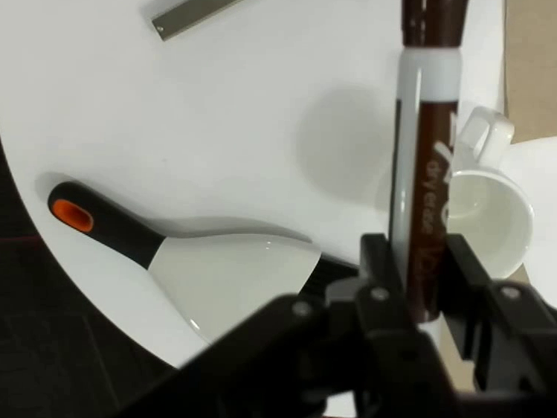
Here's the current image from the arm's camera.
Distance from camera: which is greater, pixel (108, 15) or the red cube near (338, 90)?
The camera can't see the red cube from here.

Does this frame include the can? True or false?
False.

Find a marker. Give the pixel, then the depth in millimeters.
(427, 149), 139 mm

